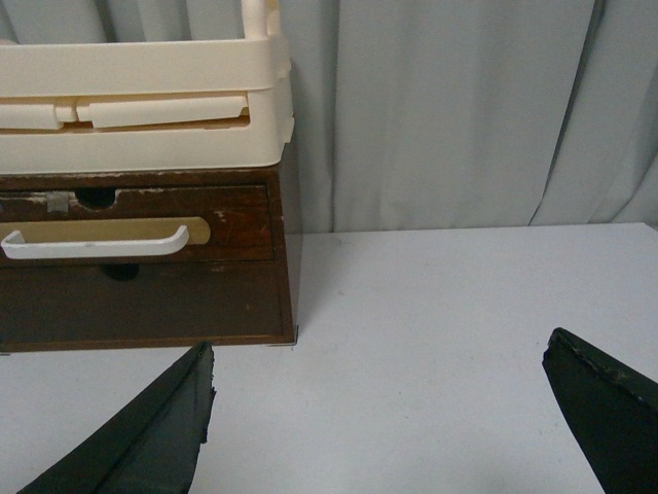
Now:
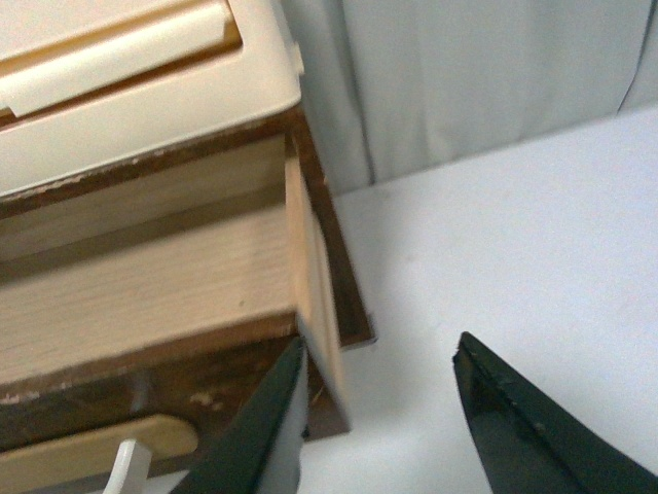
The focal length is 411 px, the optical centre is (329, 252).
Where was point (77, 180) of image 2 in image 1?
[117, 175]
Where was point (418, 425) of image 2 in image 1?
[307, 408]
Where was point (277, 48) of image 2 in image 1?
[269, 130]
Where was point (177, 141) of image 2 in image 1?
[191, 168]
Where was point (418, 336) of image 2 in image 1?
[328, 350]
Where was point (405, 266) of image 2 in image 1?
[336, 299]
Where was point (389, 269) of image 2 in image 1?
[323, 298]
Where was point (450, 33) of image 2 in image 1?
[410, 136]
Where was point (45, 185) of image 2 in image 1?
[94, 173]
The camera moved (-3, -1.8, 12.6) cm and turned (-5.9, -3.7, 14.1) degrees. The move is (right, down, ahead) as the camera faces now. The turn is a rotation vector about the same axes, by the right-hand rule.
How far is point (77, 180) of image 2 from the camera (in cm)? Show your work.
Match in image 1: (117, 175)
Lens distortion: small
With the camera's turn undone = (117, 175) rotated by (5.9, 3.7, -14.1) degrees = (129, 184)
Shift in x = 129 − 77 = 52 px
Pixels from centre = 129 − 329 = -200 px
Depth = (focal length × move right − pixels from centre × move ahead) ÷ shift = (411 × (-3) − (-200) × 12.6) ÷ 52 = (-1233 − (-2520)) ÷ 52 = 1287 ÷ 52 = 24.8 cm
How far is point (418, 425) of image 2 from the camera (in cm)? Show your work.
Match in image 1: (307, 408)
Lens distortion: small
With the camera's turn undone = (307, 408) rotated by (5.9, 3.7, -14.1) degrees = (366, 359)
Shift in y = 359 − 425 = -66 px
Pixels from centre = 359 − 252 = 107 px
Depth = (focal length × move down − pixels from centre × move ahead) ÷ shift = (411 × (-1.8) − 107 × 12.6) ÷ (-66) = (-739.8 − 1348.2) ÷ (-66) = -2088 ÷ (-66) = 31.6 cm
